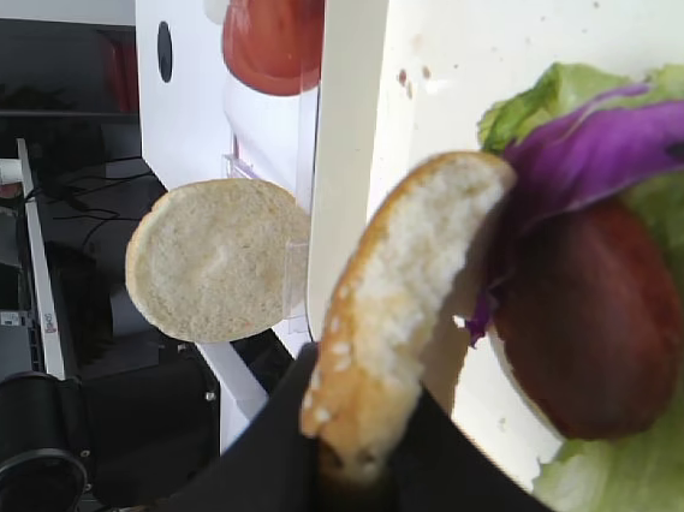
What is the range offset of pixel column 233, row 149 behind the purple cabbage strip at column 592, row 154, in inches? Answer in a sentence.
Seen from the camera, pixel column 233, row 149 lies further off than the purple cabbage strip at column 592, row 154 by about 12.2 inches.
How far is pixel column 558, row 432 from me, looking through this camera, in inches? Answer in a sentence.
The range from the camera to pixel column 558, row 432 is 6.0 inches.
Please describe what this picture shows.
A gripper holds a piece of sesame-topped bun over a light-coloured tray containing lettuce, purple cabbage and a reddish-brown round item, while another bun piece lies to the left.
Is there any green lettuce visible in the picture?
Yes, green lettuce is visible.
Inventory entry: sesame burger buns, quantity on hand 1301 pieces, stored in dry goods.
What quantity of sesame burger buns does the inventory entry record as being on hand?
1301 pieces
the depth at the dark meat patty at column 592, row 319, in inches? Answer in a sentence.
The camera sees the dark meat patty at column 592, row 319 at a depth of 4.8 inches.
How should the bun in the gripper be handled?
Grip it gently to avoid crushing it.
